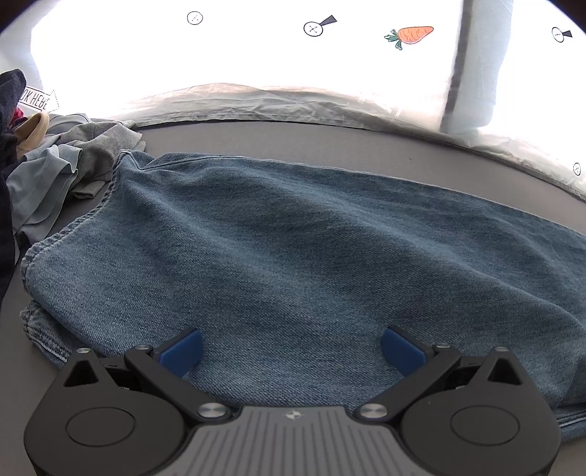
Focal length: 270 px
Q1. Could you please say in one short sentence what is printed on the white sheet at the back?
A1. It is printed with an orange carrot and small black-outlined round shapes.

Q2. Find the distance between the spot at pixel (343, 136) and the grey table at (329, 140). I need it in centimetres. Reply in plain English.
A2. About 2.9 centimetres.

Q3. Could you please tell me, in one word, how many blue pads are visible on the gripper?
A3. Two

Q4. What is the depth value of the bright white printed sheet at (293, 55) (centimetres)? Reply in plain English.
A4. Around 32.1 centimetres.

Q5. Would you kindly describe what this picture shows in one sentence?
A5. A black gripper with blue pads is in front of a folded blue denim garment on a grey surface, with a pile of other fabrics to the left and a bright white printed sheet behind.

